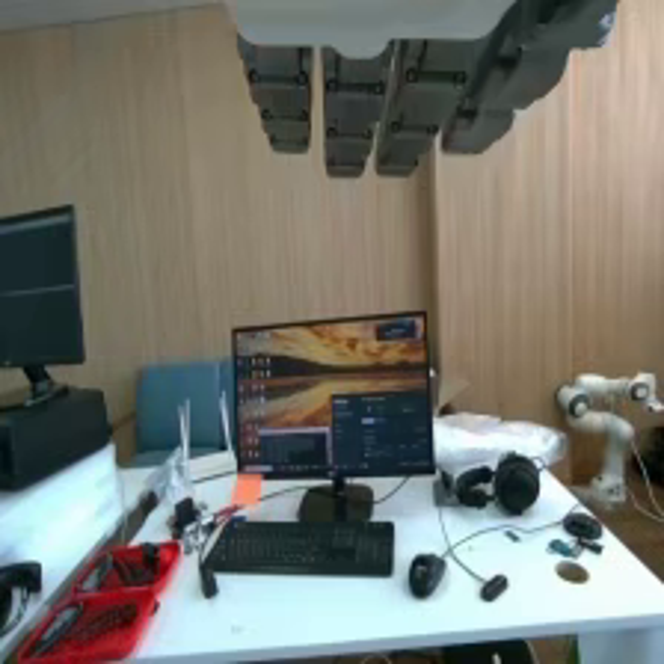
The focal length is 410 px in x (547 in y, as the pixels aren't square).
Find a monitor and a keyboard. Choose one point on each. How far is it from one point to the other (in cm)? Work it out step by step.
Monitor: at (348, 398), depth ~ 106.4 cm
Keyboard: at (253, 546), depth ~ 95.6 cm
Difference across the image ~ 33.8 cm
Depth difference = 106.4 - 95.6 = 10.8 cm
Total distance = sqrt(difference across the image**2 + depth difference**2) = sqrt(33.8**2 + 10.8**2) = 35.5 cm
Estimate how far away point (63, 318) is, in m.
1.082
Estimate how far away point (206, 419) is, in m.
2.381
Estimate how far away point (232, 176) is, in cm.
262.8
